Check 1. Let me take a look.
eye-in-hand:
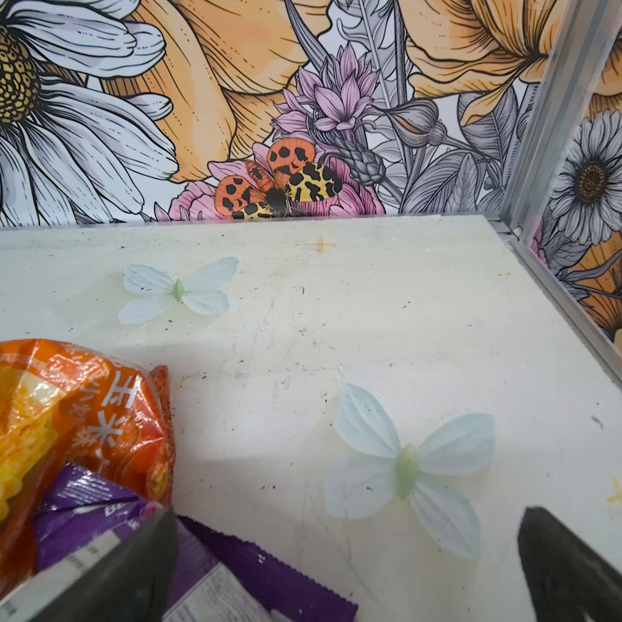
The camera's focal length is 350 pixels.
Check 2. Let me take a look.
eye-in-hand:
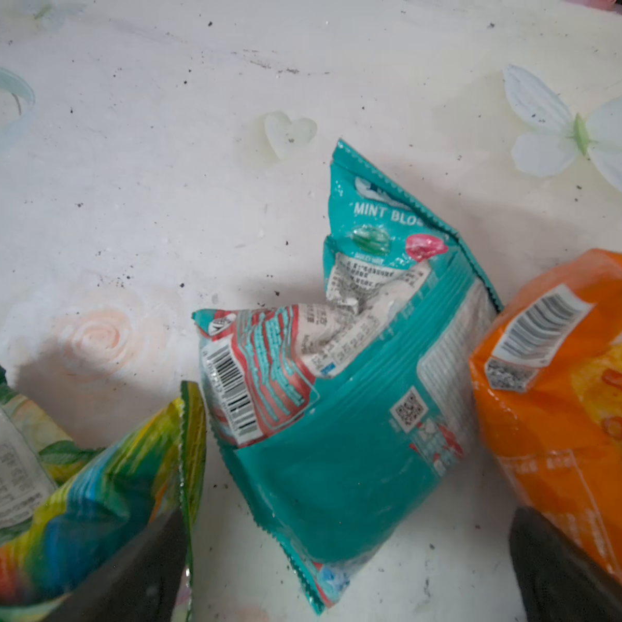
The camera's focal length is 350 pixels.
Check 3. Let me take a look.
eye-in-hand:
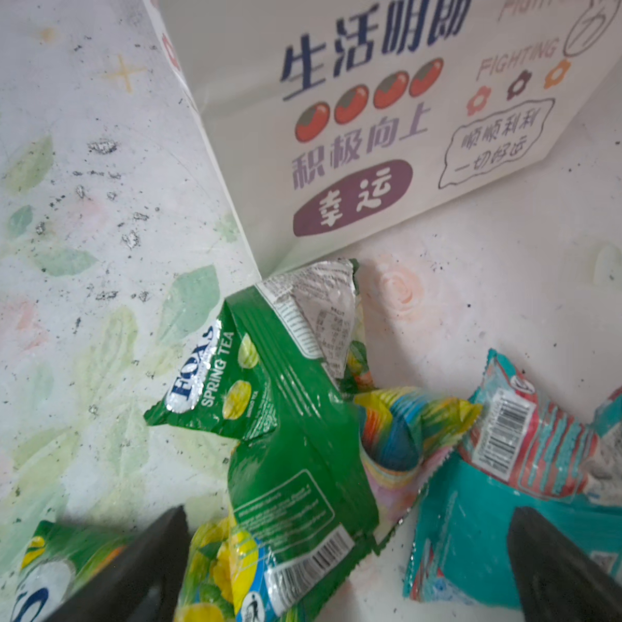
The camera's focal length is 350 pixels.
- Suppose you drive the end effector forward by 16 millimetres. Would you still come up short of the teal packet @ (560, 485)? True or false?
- True
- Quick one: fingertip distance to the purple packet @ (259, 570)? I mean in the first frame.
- 78 millimetres
